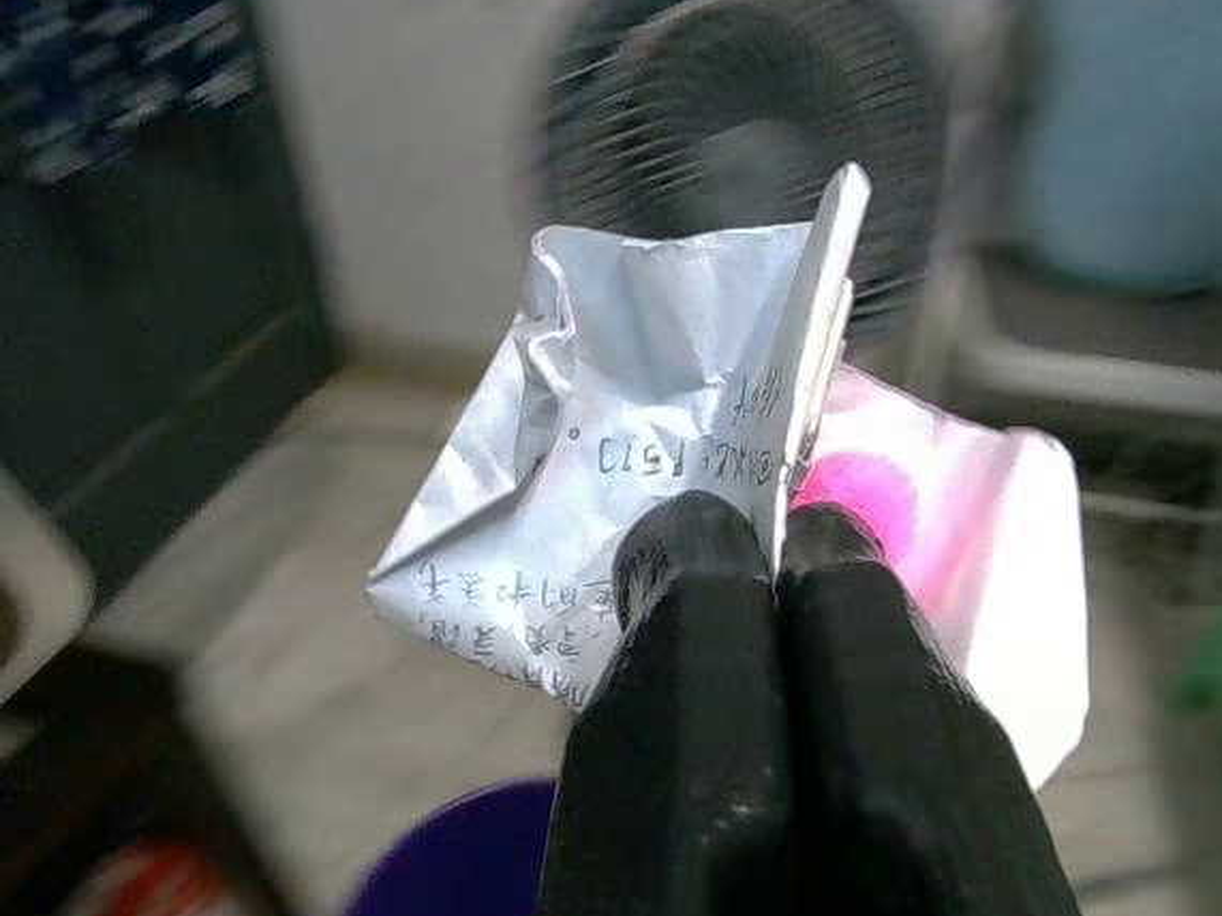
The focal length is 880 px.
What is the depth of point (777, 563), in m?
0.09
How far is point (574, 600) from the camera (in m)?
0.12
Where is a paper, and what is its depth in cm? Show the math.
Location: (664, 369)
Edges: (520, 678), (737, 229)
Apparent size = √((737 - 520)² + (678 - 229)²) = 499 px
True size ≈ 7.0 cm
Distance from the camera = focal length × true size / apparent size = 880 × 7.0 / 499 = 12.3 cm
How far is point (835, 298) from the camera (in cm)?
10.6
